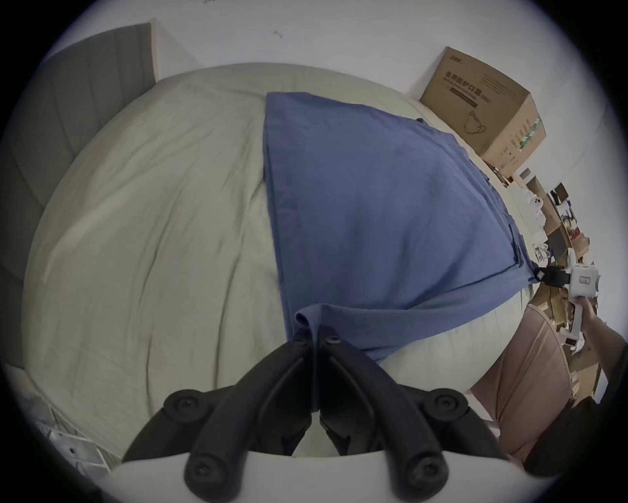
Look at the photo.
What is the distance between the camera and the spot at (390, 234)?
Its depth is about 185 millimetres.
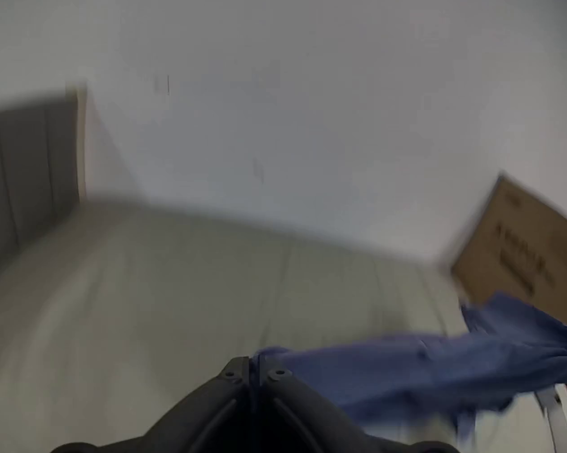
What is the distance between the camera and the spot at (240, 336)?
Its depth is about 371 millimetres.
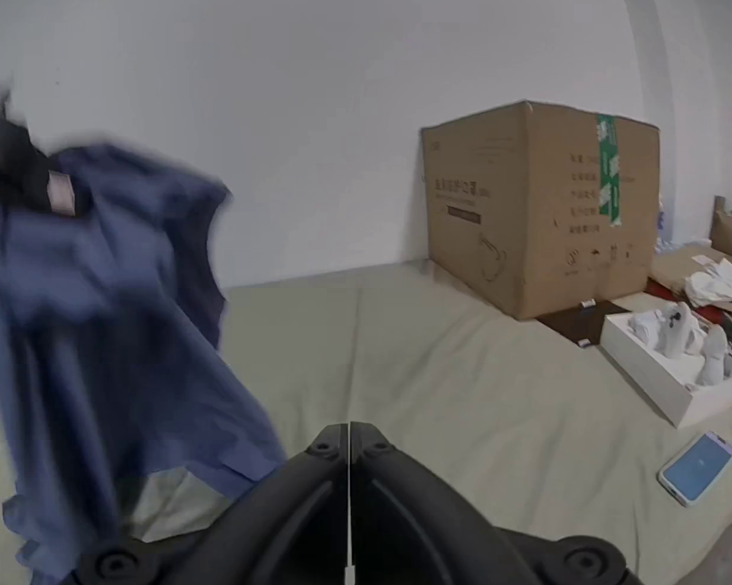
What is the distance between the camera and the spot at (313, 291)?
Its depth is about 1039 millimetres.
